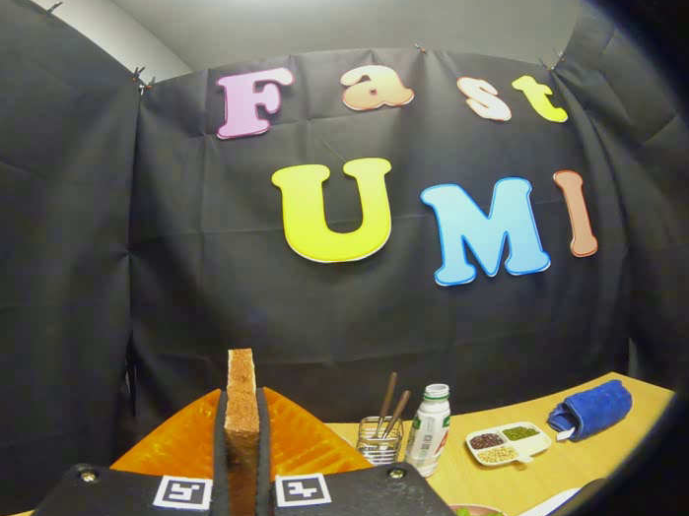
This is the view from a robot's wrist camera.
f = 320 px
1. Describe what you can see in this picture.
A gripper with orange fingers holds a brown, bread-like slice in front of a wooden table with several items on it, with colourful letters on a black cloth backdrop behind.
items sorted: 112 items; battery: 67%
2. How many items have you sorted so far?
I have sorted 112 items so far.
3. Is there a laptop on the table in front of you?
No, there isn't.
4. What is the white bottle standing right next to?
It is next to a small wire basket with brown sticks in it.
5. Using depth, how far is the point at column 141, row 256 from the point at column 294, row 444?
91.5 centimeters
